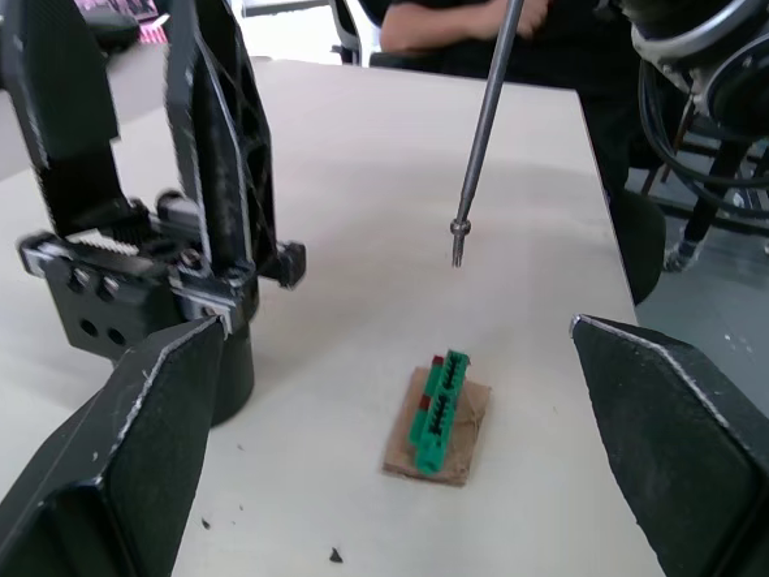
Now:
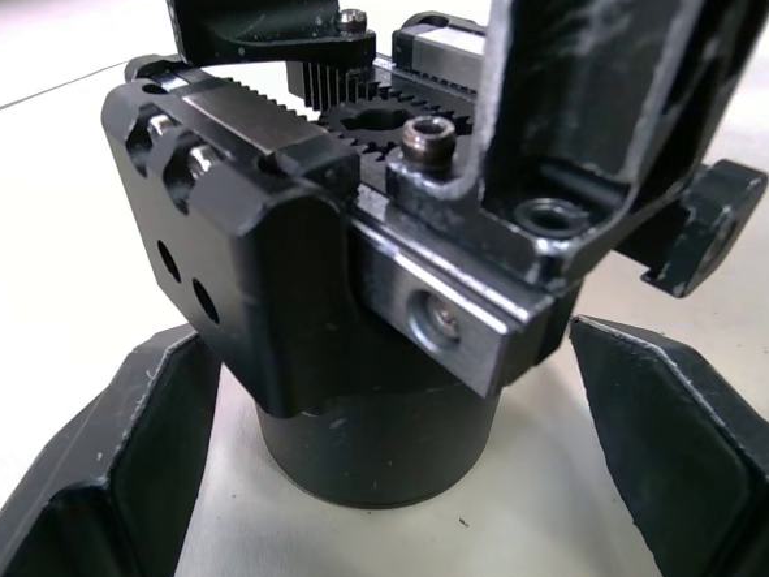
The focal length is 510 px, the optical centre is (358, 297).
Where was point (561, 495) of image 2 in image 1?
[289, 431]
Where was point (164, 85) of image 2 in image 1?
[68, 255]
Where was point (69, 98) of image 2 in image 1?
out of view
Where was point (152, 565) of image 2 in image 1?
on the gripper
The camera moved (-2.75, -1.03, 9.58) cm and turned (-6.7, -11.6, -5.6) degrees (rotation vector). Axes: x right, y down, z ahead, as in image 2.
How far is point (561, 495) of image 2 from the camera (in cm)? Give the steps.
Match in image 1: (289, 431)
Lens distortion: small
Without the rotation = (289, 431) rotated by (6.7, 11.6, 5.6) degrees = (384, 366)
Parallax in x = 384 - 561 = -177 px
Pixels from centre = 384 - 358 = 26 px
Depth = (focal length · move right - pixels from centre · move ahead) / parallax = (510 · (-2.75) - 26 · 9.58) / (-177) = (-1402.5 - 249.08) / (-177) = -1651.58 / (-177) = 9.3 cm
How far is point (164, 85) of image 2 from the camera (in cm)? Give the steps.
Match in image 1: (68, 255)
Lens distortion: small
Without the rotation = (68, 255) rotated by (6.7, 11.6, 5.6) degrees = (196, 179)
Parallax in y = 179 - 85 = 94 px
Pixels from centre = 179 - 297 = -118 px
Depth = (focal length · move down - pixels from centre · move ahead) / parallax = (510 · (-1.03) - (-118) · 9.58) / 94 = (-525.3 - (-1130.44)) / 94 = 605.14 / 94 = 6.4 cm
